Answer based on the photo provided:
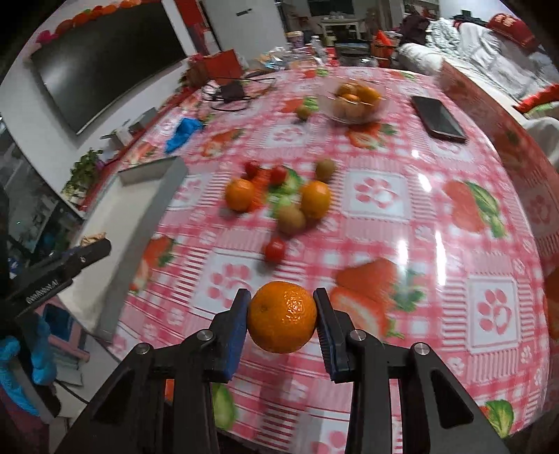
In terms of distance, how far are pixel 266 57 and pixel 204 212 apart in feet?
3.501

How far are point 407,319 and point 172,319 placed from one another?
21.1 cm

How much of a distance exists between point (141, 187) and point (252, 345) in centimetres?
35.3

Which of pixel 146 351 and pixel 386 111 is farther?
pixel 386 111

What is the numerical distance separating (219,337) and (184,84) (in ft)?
9.335

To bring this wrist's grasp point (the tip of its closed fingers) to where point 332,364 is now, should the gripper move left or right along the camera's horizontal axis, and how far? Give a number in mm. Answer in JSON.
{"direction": "right", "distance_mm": 17}

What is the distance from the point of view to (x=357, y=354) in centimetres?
6.6

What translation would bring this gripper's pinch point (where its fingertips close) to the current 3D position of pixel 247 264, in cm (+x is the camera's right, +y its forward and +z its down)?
(-3.3, 6.9, -1.2)

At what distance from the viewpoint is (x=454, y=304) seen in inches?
5.13

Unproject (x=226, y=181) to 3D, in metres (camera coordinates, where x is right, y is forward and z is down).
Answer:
(-0.074, 0.275, -0.077)

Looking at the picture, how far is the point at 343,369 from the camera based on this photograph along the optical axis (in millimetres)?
61

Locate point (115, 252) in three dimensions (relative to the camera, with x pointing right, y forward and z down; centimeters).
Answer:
(-25.7, 26.0, 2.2)

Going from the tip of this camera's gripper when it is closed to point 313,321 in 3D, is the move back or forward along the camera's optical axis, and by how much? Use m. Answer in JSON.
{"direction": "back", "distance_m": 0.032}

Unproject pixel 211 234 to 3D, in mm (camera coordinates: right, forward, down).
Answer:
(-77, 230, -5)

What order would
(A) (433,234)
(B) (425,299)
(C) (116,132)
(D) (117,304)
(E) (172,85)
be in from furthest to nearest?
(E) (172,85)
(C) (116,132)
(D) (117,304)
(A) (433,234)
(B) (425,299)

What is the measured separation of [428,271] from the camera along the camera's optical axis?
0.499 ft

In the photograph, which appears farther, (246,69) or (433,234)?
(246,69)

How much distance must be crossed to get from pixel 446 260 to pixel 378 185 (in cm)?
10.8

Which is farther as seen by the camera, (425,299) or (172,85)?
(172,85)

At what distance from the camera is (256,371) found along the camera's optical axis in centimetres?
14.3

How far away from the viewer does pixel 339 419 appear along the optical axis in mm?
108

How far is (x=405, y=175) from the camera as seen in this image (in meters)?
0.213

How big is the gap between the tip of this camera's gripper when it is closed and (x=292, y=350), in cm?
3.9

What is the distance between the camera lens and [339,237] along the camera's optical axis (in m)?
0.191

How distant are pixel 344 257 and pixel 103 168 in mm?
1986

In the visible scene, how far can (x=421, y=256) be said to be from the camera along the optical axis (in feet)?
0.527

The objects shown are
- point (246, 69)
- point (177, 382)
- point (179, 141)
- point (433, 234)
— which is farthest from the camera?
point (246, 69)
